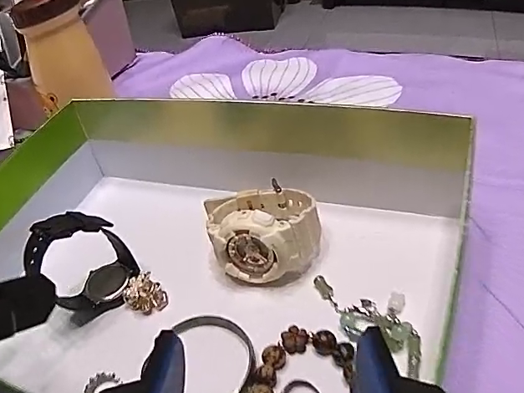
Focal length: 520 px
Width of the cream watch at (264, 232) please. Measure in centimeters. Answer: Something like 5.9 cm.
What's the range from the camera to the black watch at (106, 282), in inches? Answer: About 11.8 in.
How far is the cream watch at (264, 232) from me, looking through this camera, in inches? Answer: Estimated at 10.4 in.
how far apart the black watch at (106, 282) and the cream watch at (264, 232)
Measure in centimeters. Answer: approx 10.8 cm
